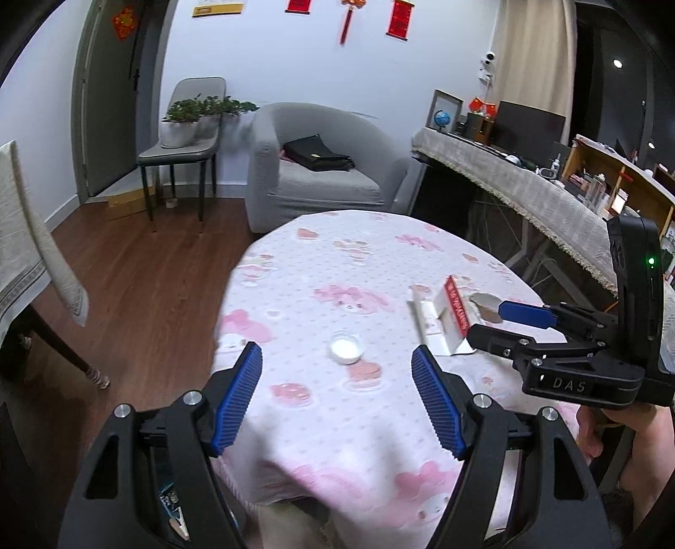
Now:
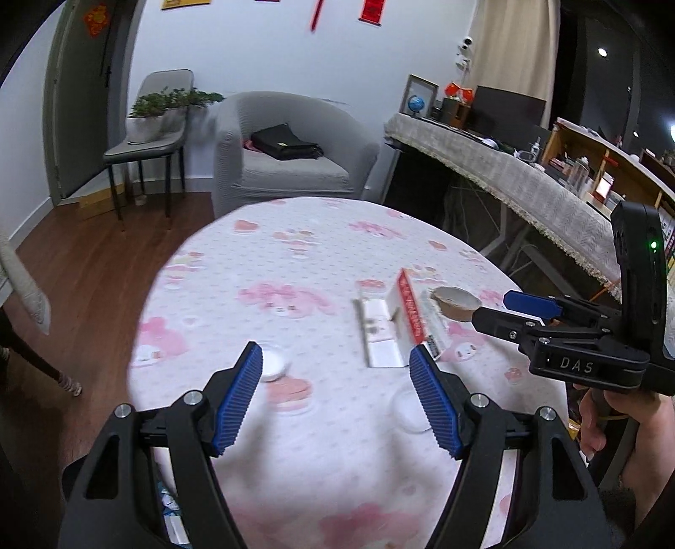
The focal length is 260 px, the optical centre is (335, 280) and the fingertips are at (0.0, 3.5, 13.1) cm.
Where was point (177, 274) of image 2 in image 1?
[252, 273]
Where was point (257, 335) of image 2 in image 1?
[333, 326]
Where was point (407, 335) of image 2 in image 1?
[453, 330]
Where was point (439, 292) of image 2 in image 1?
[475, 296]
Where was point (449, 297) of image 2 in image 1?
[483, 301]
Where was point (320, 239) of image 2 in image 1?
[373, 249]
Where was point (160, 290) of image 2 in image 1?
[238, 286]
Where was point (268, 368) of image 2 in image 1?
[347, 353]
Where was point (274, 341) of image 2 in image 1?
[349, 331]
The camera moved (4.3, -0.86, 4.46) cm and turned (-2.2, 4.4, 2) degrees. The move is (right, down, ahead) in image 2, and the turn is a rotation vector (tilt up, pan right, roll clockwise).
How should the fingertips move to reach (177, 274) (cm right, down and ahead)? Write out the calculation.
Match in image 1: (252, 273)
Lens distortion: too large to triangulate
Estimated depth ≈ 21.9 cm
Right of the camera ≈ -15.3 cm
Down from the camera ≈ -0.6 cm
From the fingertips = (right, down, depth) - fingertips = (-15.3, -0.6, 21.9) - (0.0, 3.5, 13.1) = (-15.3, -4.1, 8.8) cm
Would the fingertips close on that exact spot? no
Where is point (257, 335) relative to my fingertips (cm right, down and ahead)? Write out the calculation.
Match in image 1: (333, 326)
Lens distortion: too large to triangulate
Estimated depth ≈ 19.3 cm
Right of the camera ≈ -6.1 cm
Down from the camera ≈ 4.3 cm
From the fingertips = (right, down, depth) - fingertips = (-6.1, 4.3, 19.3) - (0.0, 3.5, 13.1) = (-6.1, 0.8, 6.2) cm
Would the fingertips close on that exact spot? no
